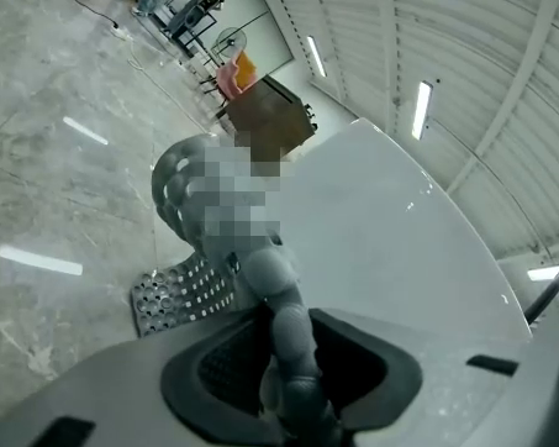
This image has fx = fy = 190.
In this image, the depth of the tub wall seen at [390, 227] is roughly 29.5 cm.
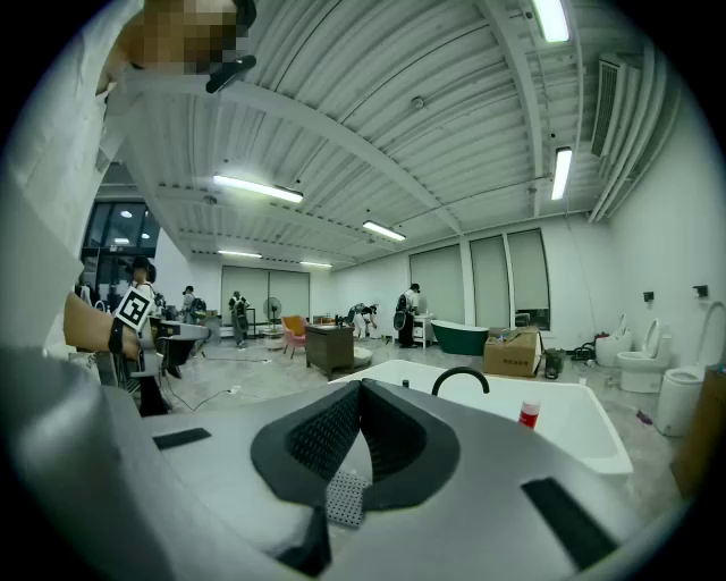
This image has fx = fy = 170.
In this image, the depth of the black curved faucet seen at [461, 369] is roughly 54.4 cm.
